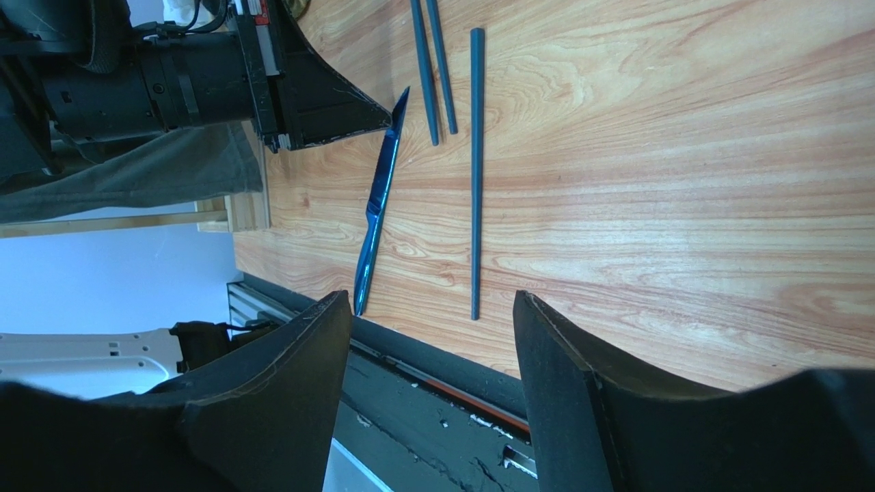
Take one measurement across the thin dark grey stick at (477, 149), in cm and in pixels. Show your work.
Real span ≈ 18.7 cm
Edge pixels: (477, 28), (477, 318)
Span in the image = 318 - 28 = 290 px
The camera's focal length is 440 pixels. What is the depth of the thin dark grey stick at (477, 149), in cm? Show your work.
Distance from the camera = focal length × real span / span in the image = 440 × 18.7 / 290 = 28.4 cm
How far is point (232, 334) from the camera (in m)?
0.61
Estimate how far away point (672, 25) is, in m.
0.19
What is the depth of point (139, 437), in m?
0.05
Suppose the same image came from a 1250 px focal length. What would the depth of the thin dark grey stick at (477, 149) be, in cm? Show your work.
Distance from the camera = focal length × real span / span in the image = 1250 × 18.7 / 290 = 80.6 cm
